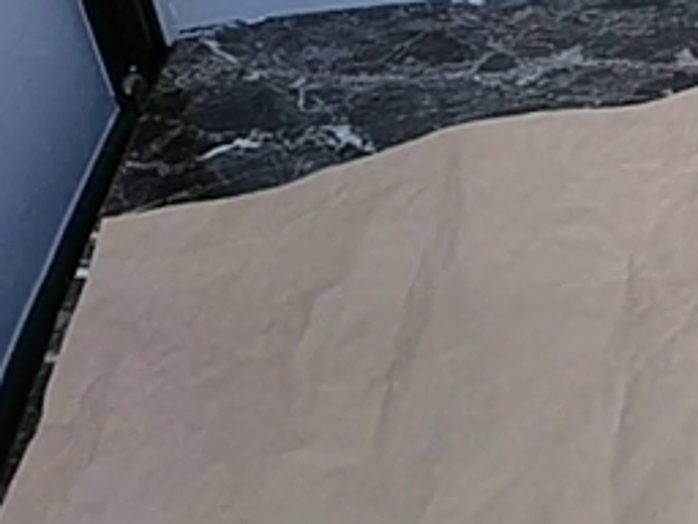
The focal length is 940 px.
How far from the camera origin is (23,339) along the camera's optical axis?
371 millimetres

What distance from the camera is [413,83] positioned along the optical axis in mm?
410

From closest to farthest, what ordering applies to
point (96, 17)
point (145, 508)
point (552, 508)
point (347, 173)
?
1. point (552, 508)
2. point (145, 508)
3. point (347, 173)
4. point (96, 17)

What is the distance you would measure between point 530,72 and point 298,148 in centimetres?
10.7

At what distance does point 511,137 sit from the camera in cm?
33.7

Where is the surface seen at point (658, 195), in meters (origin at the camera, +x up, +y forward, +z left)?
(0.023, 0.297, -0.102)

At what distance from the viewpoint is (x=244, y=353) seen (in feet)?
0.95

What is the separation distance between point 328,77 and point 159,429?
0.686 feet

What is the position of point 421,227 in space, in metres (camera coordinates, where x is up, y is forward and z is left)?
(0.011, 0.314, -0.024)

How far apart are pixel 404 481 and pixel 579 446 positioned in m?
0.05

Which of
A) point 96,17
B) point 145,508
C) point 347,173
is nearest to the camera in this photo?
point 145,508

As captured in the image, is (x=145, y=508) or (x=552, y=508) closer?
(x=552, y=508)

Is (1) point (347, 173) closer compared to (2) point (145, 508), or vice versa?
(2) point (145, 508)

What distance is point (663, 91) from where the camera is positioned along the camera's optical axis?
0.38m

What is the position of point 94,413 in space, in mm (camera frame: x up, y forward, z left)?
(-46, 282, 80)

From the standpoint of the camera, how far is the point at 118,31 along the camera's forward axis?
1.656 feet

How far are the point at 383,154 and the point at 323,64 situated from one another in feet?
0.32

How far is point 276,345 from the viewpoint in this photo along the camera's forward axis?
0.29m

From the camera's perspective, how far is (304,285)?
0.31 meters

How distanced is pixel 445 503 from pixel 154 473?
0.08 m

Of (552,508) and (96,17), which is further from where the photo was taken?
(96,17)

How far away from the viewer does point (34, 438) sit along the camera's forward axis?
0.28m
